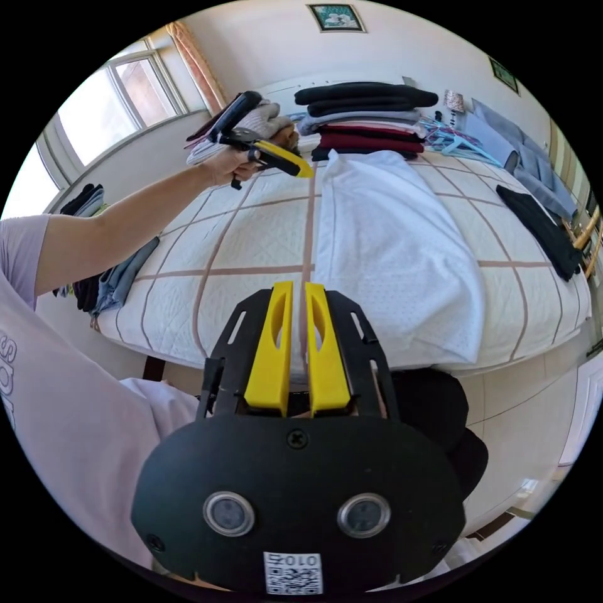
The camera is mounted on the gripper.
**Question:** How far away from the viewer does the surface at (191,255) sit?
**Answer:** Approximately 367 millimeters

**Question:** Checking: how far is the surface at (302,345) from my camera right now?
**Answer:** Approximately 237 millimeters

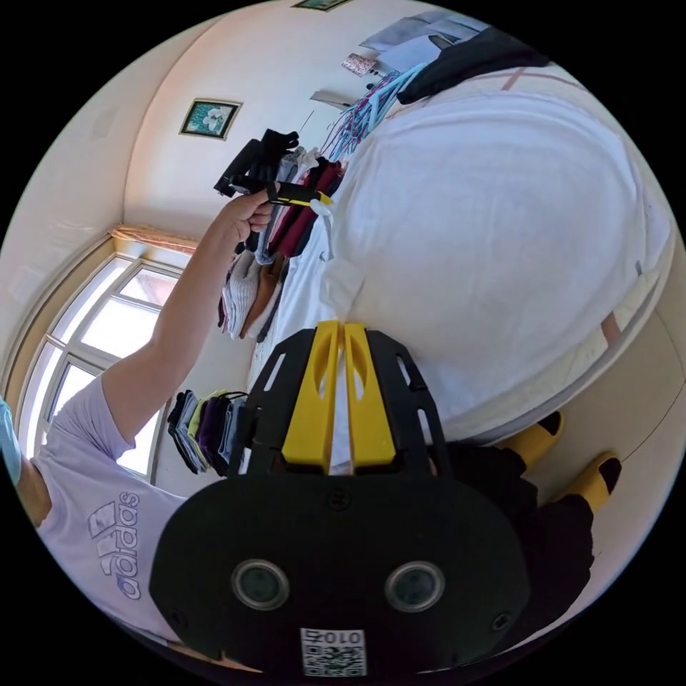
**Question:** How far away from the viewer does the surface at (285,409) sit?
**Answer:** Approximately 73 millimeters

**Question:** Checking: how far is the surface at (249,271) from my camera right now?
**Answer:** Approximately 735 millimeters

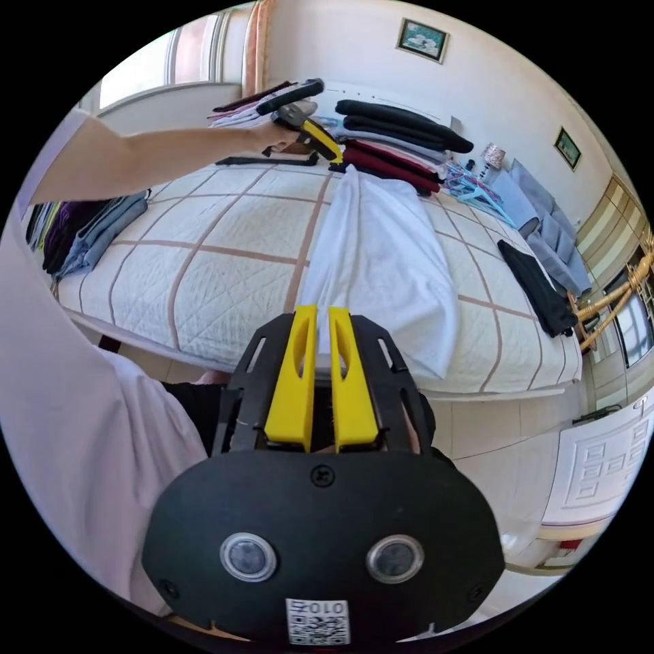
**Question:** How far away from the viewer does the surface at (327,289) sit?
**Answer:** Approximately 253 millimeters

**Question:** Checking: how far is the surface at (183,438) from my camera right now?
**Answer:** Approximately 192 millimeters

